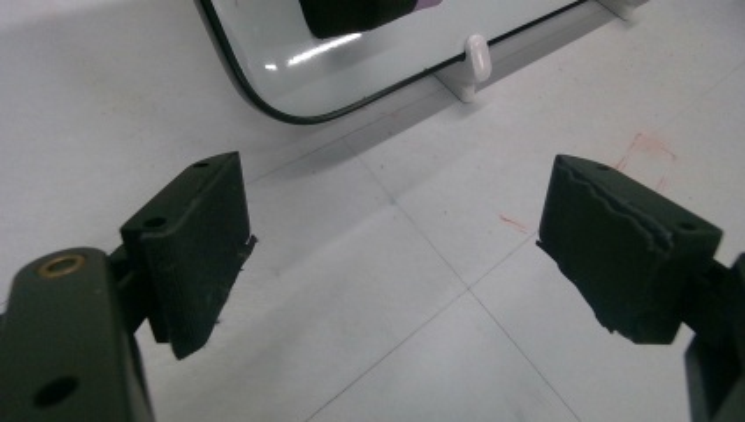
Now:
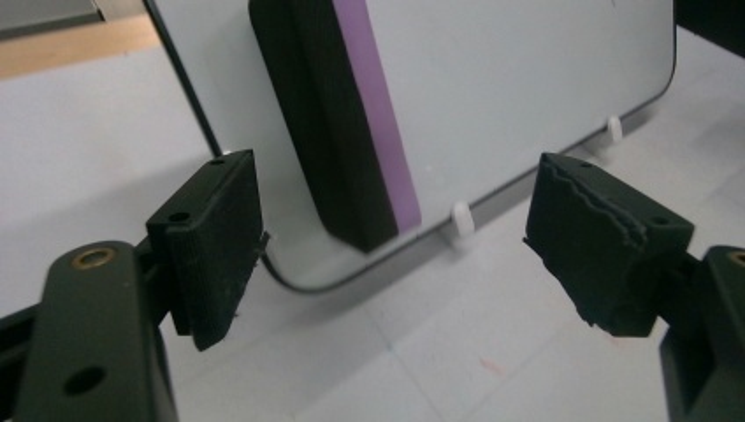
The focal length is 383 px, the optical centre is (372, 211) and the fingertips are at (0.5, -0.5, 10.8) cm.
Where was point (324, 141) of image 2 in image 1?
out of view
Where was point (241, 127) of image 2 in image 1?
out of view
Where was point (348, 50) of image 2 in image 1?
out of view
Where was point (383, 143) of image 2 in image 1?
out of view
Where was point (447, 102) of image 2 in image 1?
out of view
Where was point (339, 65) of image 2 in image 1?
out of view
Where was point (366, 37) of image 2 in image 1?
out of view
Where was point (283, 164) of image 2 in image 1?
out of view
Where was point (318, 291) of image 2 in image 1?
[307, 122]
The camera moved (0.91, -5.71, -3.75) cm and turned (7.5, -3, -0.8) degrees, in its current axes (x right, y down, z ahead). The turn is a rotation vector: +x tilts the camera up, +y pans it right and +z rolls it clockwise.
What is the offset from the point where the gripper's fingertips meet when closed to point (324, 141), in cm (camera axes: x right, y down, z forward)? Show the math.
Same point in image 1: out of view, so can't triangulate
Depth by eye ~ 15.0 cm
Right of the camera = (x - centre x) * depth / focal length = (324 - 372) * 15.0 / 383 = -1.9 cm
Down from the camera = (y - centre y) * depth / focal length = (141 - 211) * 15.0 / 383 = -2.7 cm
From the fingertips = (right, down, depth) - fingertips = (-1.9, -2.7, 15.0) - (0.5, -0.5, 10.8) = (-2.4, -2.2, 4.2) cm
If I closed now, would that point be between the fingertips? no
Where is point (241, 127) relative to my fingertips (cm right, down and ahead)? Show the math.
Same point in image 1: out of view, so can't triangulate
Depth by eye ~ 16.4 cm
Right of the camera = (x - centre x) * depth / focal length = (241 - 372) * 16.4 / 383 = -5.6 cm
Down from the camera = (y - centre y) * depth / focal length = (127 - 211) * 16.4 / 383 = -3.6 cm
From the fingertips = (right, down, depth) - fingertips = (-5.6, -3.6, 16.4) - (0.5, -0.5, 10.8) = (-6.1, -3.1, 5.6) cm
If I closed now, would that point be between the fingertips? no
